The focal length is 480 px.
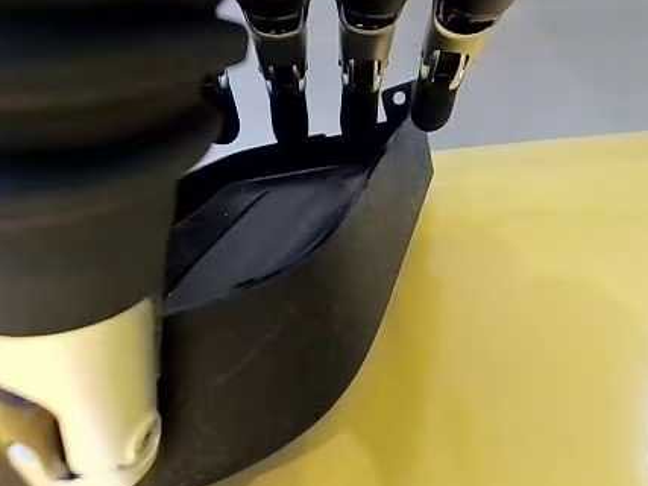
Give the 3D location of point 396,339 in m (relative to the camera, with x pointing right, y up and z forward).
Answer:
(0.029, -0.038, 0.187)

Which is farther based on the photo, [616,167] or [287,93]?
[616,167]

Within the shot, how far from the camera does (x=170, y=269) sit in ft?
0.778

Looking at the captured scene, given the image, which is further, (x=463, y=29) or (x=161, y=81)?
(x=463, y=29)

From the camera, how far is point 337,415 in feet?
0.529

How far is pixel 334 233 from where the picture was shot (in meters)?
0.113

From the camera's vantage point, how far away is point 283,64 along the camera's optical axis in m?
0.170

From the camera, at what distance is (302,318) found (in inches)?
4.33

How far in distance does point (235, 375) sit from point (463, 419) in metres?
0.082

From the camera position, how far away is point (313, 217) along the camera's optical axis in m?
0.251

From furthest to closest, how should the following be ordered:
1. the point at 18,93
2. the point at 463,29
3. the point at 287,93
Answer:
the point at 287,93 → the point at 463,29 → the point at 18,93

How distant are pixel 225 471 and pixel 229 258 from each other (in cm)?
13.1

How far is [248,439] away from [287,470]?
0.144ft

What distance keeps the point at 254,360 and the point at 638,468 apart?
105 mm

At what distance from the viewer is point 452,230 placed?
0.845 ft

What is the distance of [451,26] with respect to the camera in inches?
4.82

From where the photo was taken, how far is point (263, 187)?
305 mm

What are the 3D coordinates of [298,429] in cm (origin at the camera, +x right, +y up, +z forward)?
(-0.6, -4.4, 11.7)

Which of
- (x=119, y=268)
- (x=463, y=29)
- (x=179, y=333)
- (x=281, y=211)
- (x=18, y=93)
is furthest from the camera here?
(x=281, y=211)

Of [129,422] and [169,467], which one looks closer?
[129,422]

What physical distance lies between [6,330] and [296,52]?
0.428 feet

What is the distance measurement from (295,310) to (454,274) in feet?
0.426

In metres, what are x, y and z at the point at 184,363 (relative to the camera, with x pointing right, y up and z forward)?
(-0.028, -0.024, 0.099)
